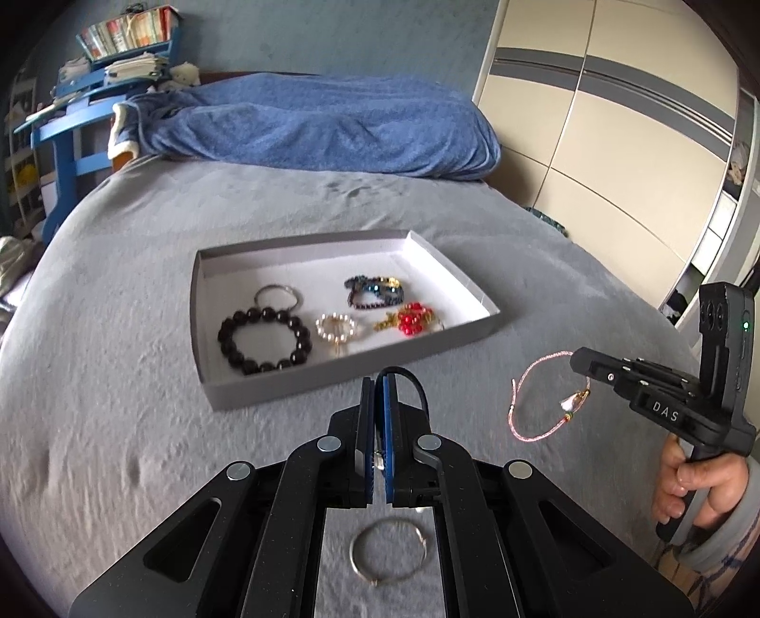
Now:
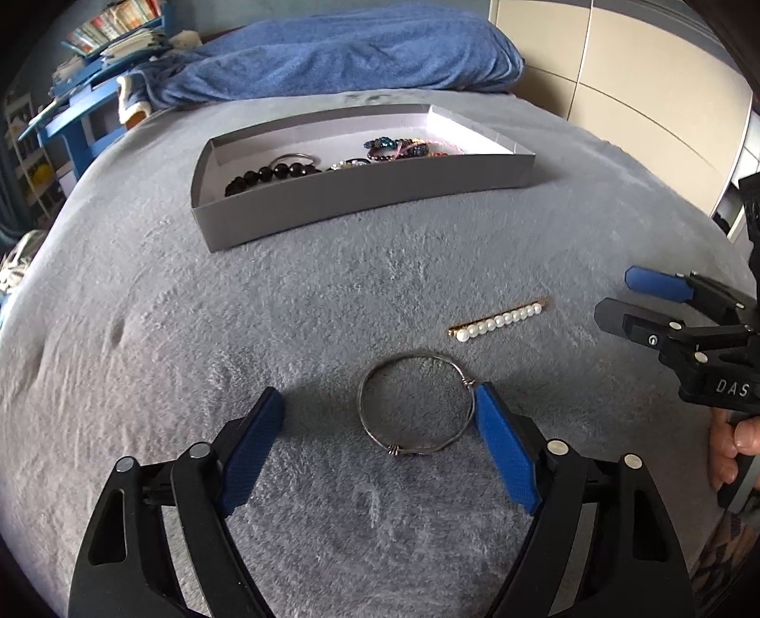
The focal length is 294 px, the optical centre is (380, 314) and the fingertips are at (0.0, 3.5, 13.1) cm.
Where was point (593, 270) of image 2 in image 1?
[531, 430]
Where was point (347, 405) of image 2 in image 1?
[343, 555]
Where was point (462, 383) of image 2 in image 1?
[419, 539]
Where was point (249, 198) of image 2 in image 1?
[250, 383]
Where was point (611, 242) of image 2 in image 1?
[554, 389]
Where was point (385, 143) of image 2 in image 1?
[365, 285]
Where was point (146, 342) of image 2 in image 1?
[169, 491]
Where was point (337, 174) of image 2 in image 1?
[327, 365]
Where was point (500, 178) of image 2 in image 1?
[463, 339]
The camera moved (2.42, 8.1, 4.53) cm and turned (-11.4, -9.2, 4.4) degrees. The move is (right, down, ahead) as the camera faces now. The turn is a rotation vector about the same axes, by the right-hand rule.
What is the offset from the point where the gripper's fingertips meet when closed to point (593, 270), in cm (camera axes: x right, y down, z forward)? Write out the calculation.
Same point in image 1: (531, 430)
Lens distortion: too large to triangulate
Depth ≈ 17.5 cm
Right of the camera ≈ 16.0 cm
Down from the camera ≈ -3.3 cm
From the fingertips = (right, down, depth) − fingertips = (16.0, -3.3, 17.5) − (0.0, 3.5, 13.1) = (16.0, -6.8, 4.4) cm
Between the fingers? no
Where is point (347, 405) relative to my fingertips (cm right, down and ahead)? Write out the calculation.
Same point in image 1: (343, 555)
Lens distortion: too large to triangulate
Depth ≈ 11.3 cm
Right of the camera = (x − centre x) × depth ÷ focal length = (347 − 380) × 11.3 ÷ 294 = -1.3 cm
Down from the camera = (y − centre y) × depth ÷ focal length = (405 − 314) × 11.3 ÷ 294 = 3.5 cm
From the fingertips = (right, down, depth) − fingertips = (-1.3, 3.5, 11.3) − (0.0, 3.5, 13.1) = (-1.3, 0.0, -1.8) cm
Between the fingers? yes
